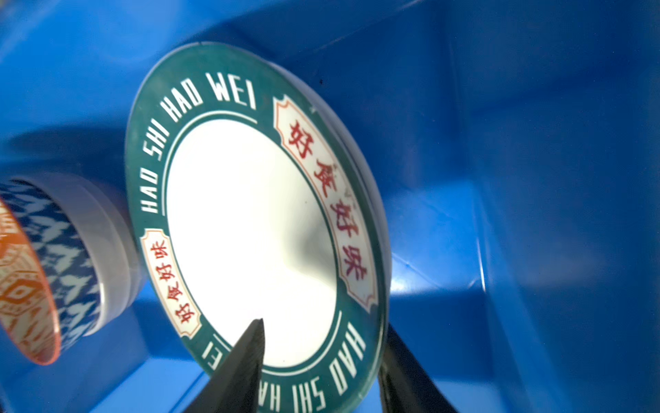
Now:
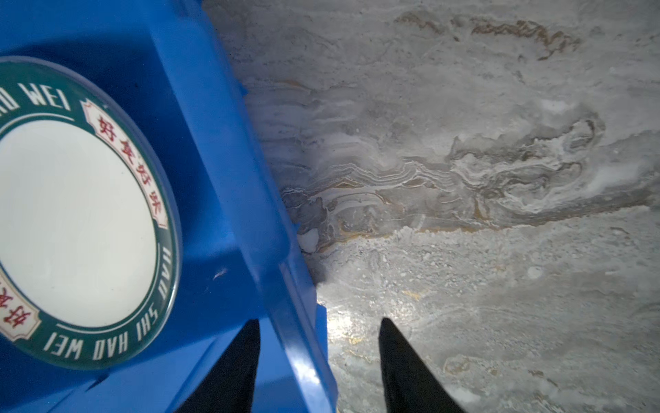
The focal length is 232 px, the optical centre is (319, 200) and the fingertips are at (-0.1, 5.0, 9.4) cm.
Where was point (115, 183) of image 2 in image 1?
[294, 213]
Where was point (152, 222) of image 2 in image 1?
[337, 282]
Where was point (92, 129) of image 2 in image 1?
[278, 138]
